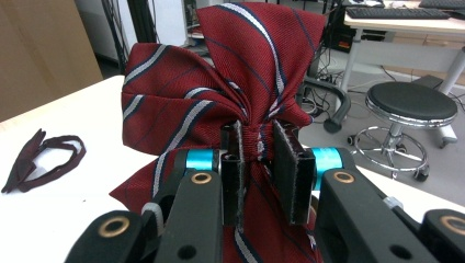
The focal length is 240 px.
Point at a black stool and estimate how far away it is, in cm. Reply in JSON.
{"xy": [407, 103], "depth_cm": 93.6}
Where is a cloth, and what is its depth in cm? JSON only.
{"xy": [186, 95], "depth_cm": 11.2}
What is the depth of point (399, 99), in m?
0.962
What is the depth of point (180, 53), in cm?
11.2
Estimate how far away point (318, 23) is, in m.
0.093
